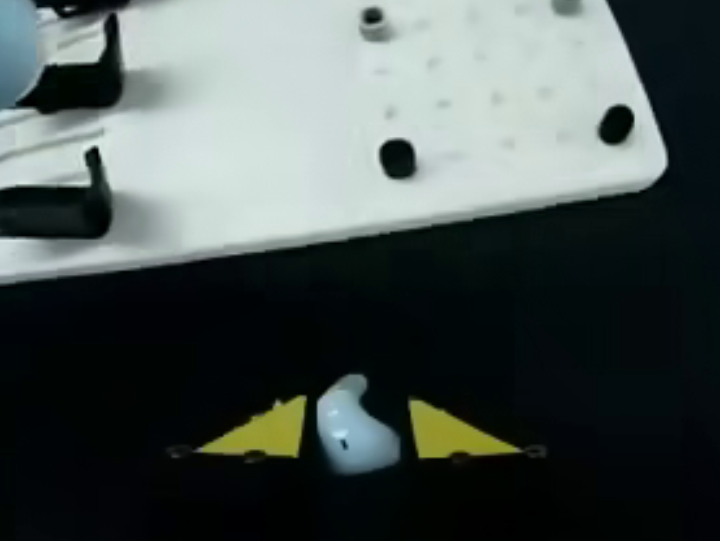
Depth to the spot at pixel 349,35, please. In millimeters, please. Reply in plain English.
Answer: 204 mm or so.
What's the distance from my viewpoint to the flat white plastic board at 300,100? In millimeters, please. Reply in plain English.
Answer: Somewhere near 201 mm.
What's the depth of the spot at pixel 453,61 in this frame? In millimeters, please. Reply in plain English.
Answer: That's 195 mm.
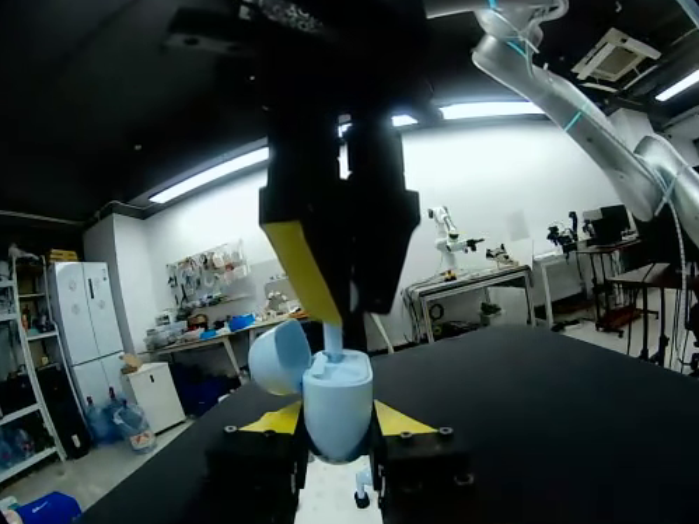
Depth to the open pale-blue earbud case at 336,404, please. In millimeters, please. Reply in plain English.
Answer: 87 mm or so.
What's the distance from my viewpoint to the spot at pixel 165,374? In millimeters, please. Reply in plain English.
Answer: Somewhere near 2223 mm.
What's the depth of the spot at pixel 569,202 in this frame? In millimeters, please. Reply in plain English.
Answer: That's 2817 mm.
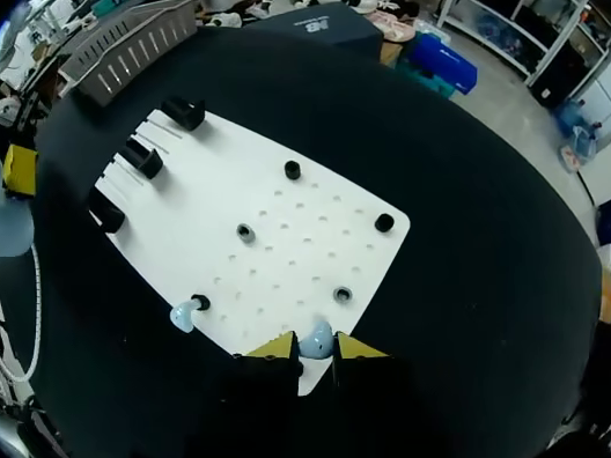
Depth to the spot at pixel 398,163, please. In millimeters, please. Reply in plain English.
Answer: 202 mm or so.
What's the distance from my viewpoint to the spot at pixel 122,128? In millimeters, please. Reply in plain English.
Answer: Somewhere near 232 mm.
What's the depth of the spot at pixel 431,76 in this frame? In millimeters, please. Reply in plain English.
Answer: That's 881 mm.
